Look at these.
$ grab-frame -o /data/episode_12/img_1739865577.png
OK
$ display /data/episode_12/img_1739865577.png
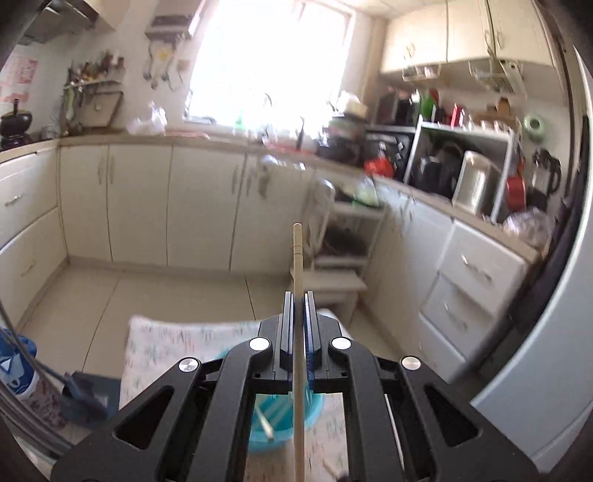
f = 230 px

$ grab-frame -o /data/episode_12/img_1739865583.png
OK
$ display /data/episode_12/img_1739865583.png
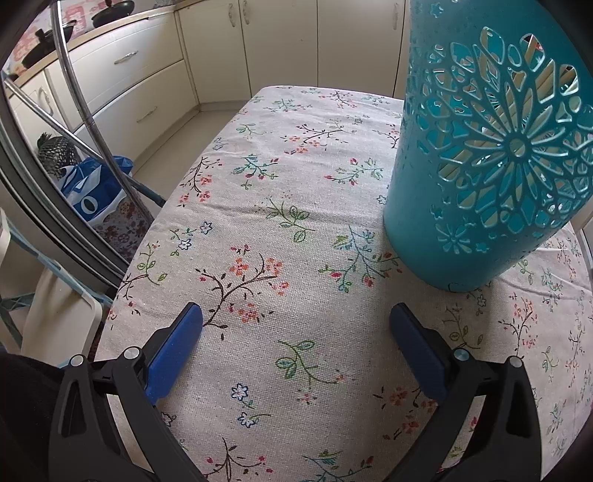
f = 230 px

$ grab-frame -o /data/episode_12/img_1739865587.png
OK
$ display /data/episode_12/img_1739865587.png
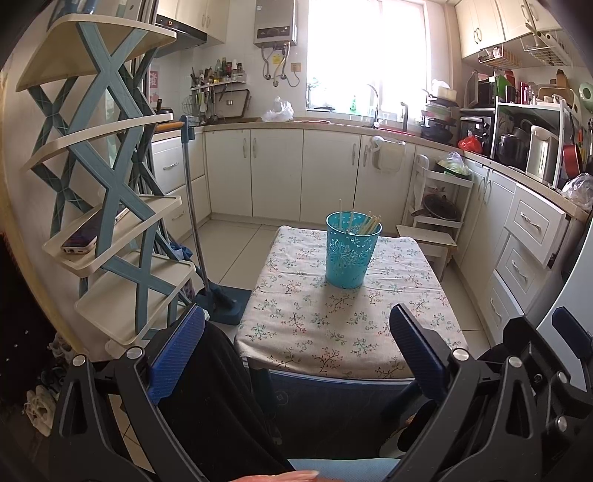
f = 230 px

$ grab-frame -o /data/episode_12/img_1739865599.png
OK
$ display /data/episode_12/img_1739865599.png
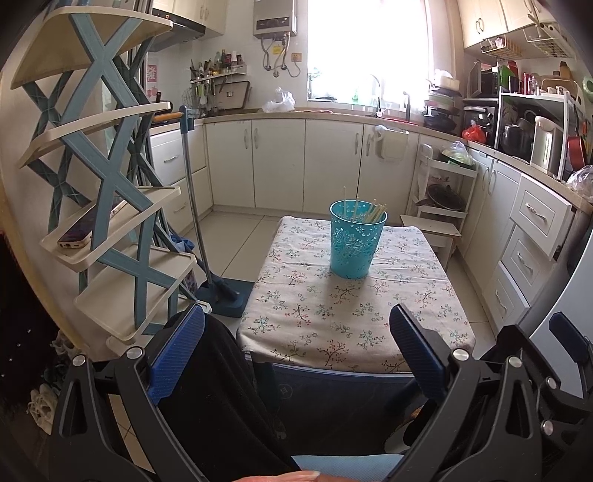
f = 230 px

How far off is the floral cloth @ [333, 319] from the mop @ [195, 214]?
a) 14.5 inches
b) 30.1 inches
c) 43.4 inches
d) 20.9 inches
d
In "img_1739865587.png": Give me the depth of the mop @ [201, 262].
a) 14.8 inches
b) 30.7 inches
b
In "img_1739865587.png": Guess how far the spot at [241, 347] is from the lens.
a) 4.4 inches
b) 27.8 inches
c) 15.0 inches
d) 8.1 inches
c
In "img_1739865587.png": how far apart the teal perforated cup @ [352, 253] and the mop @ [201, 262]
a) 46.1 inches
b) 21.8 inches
b
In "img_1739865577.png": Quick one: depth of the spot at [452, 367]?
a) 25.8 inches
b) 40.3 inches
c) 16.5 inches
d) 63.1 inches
a
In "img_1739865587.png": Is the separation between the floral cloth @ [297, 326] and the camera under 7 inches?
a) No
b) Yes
a
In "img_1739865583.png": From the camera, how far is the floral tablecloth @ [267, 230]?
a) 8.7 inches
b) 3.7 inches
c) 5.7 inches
c
